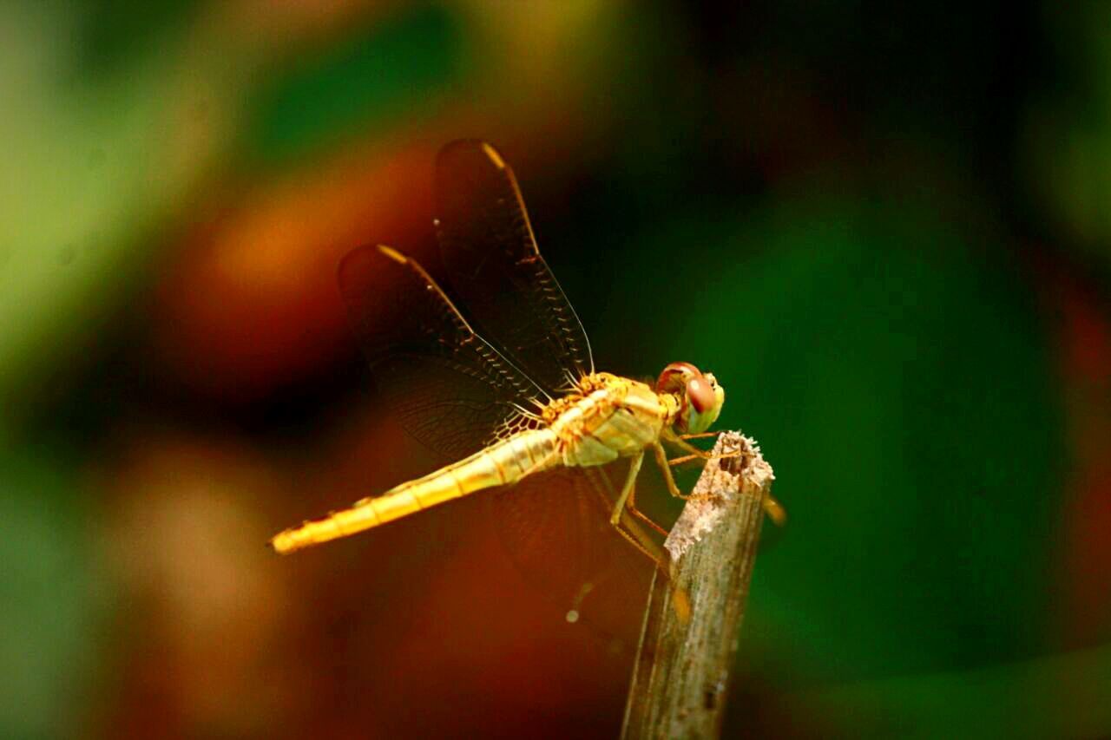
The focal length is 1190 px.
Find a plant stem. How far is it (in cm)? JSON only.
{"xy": [710, 594], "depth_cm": 9.6}
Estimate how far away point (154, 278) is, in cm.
13.8
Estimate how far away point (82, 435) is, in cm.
13.8
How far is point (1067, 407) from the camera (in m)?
0.140
